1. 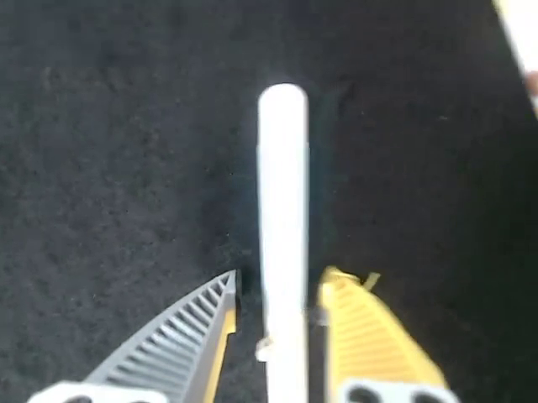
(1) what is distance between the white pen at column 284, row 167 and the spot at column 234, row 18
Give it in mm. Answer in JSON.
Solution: {"value_mm": 45}
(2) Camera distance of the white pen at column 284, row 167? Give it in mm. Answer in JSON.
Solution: {"value_mm": 121}
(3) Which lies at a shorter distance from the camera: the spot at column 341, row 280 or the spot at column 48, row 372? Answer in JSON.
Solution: {"value": "spot at column 341, row 280"}
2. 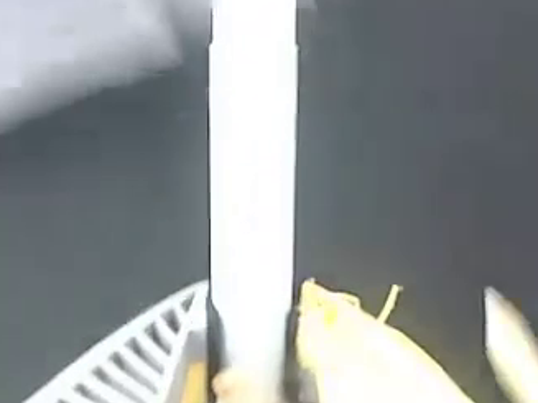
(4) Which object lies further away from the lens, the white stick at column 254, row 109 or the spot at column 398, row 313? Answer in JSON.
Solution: {"value": "spot at column 398, row 313"}
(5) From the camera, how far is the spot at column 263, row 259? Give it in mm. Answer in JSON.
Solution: {"value_mm": 125}
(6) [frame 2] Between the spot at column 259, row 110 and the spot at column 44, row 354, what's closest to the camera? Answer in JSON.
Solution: {"value": "spot at column 259, row 110"}
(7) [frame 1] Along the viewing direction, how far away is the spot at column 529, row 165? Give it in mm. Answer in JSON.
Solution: {"value_mm": 119}
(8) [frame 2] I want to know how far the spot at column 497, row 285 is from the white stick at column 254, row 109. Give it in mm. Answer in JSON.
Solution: {"value_mm": 257}
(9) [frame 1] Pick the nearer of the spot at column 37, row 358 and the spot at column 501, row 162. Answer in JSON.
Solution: {"value": "spot at column 501, row 162"}
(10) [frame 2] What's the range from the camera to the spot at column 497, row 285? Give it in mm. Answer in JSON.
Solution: {"value_mm": 348}
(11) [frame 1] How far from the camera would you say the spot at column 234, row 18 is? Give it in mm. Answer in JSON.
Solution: {"value_mm": 107}
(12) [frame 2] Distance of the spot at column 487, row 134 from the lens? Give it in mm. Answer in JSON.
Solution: {"value_mm": 394}
